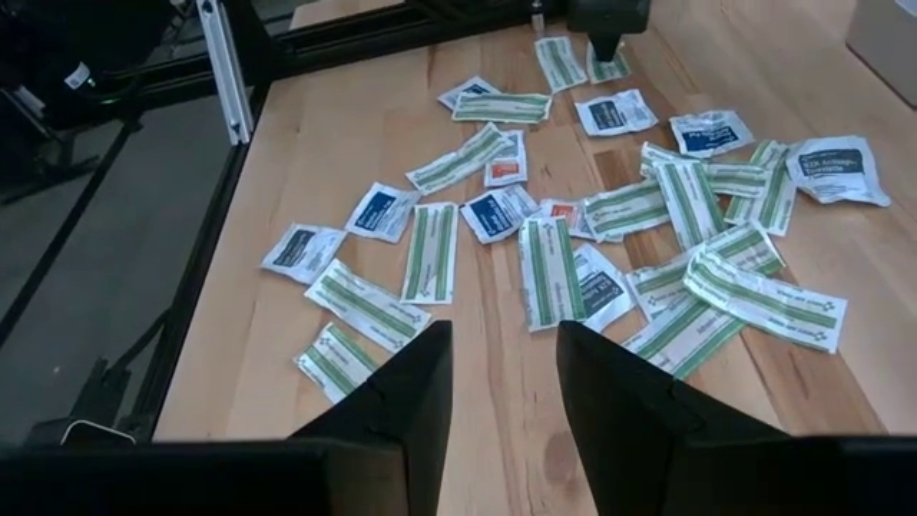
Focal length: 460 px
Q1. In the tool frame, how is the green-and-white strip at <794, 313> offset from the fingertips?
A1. Right by 6.7 in, then down by 2.5 in, then forward by 5.2 in.

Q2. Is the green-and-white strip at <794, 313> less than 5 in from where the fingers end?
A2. Nope.

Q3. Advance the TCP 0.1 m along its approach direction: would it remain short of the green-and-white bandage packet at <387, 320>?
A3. Yep.

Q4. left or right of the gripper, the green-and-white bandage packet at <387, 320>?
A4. Left.

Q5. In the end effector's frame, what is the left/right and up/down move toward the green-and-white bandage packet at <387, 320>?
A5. Left by 2.5 in, then down by 3.6 in.

